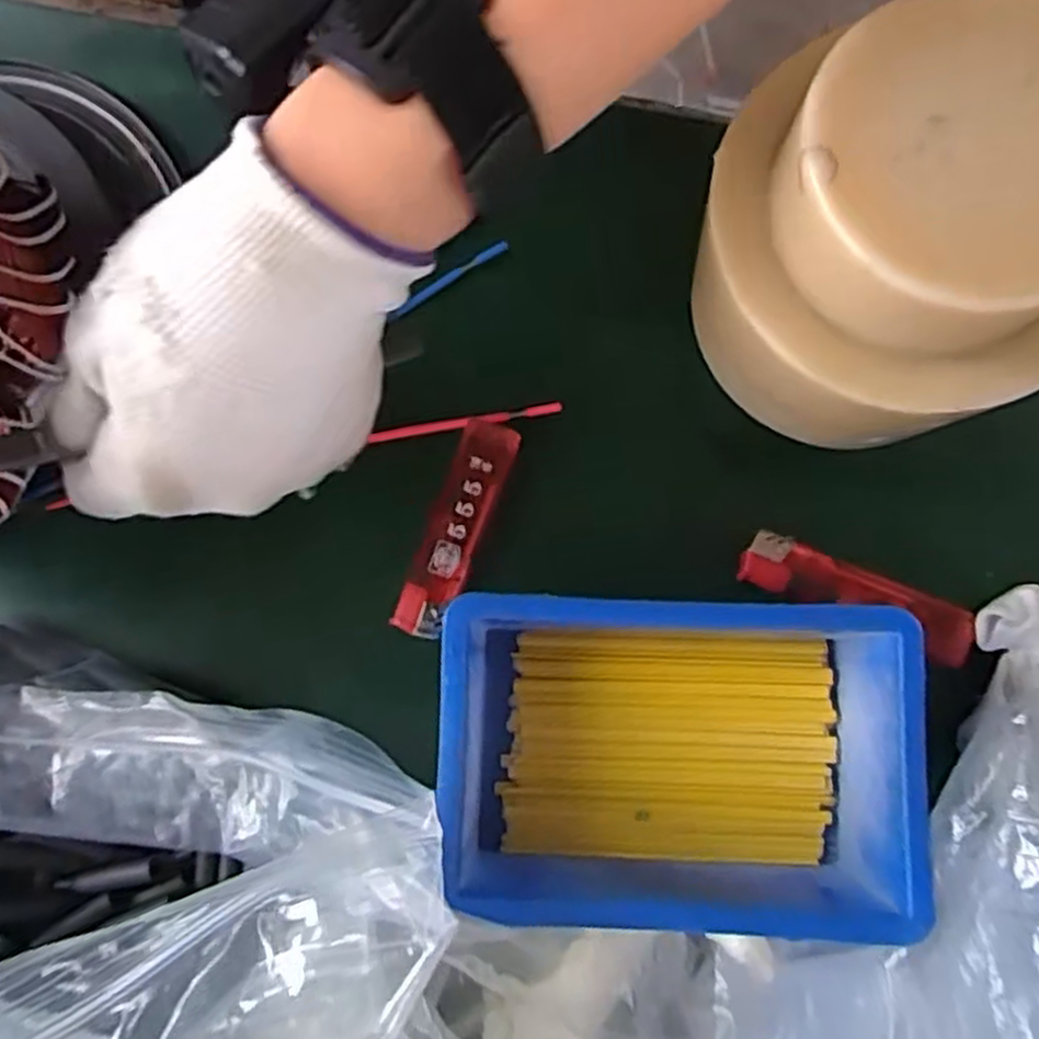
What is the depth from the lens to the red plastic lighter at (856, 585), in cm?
29.7
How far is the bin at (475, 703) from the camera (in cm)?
27.1
